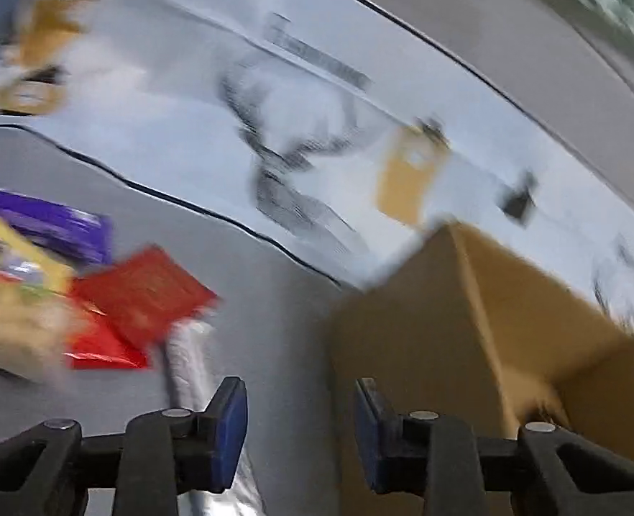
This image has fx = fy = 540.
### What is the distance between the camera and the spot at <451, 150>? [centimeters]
59.9 centimetres

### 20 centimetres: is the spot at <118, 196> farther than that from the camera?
Yes

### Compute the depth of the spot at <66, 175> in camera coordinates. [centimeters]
33.5 centimetres

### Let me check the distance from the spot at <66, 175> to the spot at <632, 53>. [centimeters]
68.2 centimetres

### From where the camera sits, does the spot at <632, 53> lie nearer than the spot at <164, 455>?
No

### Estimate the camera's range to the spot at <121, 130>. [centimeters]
40.1 centimetres

